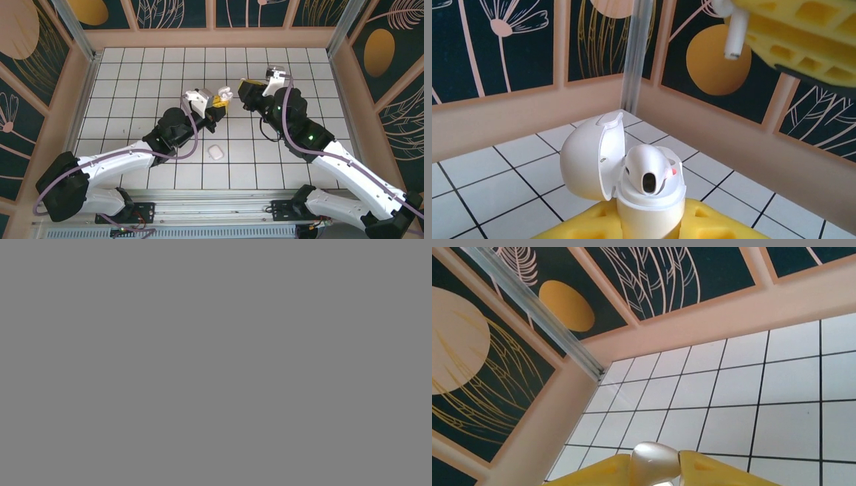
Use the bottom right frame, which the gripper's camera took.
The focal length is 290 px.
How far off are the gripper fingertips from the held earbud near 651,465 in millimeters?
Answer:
Approximately 3 millimeters.
